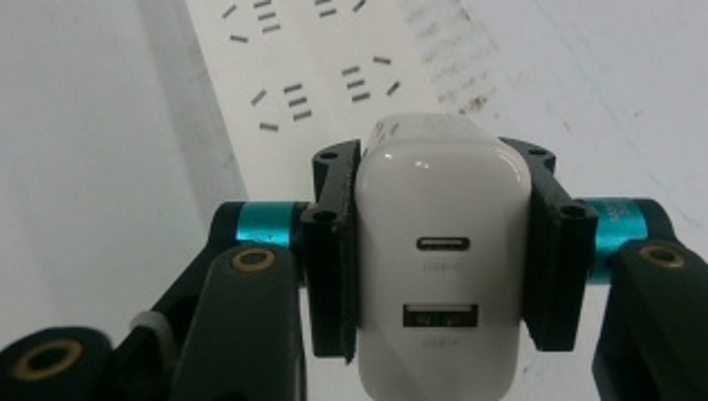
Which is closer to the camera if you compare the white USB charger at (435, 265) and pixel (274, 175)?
The white USB charger at (435, 265)
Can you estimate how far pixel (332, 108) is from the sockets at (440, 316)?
About 0.12 m
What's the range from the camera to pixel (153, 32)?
About 0.24 m
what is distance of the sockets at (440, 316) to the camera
About 0.10 m
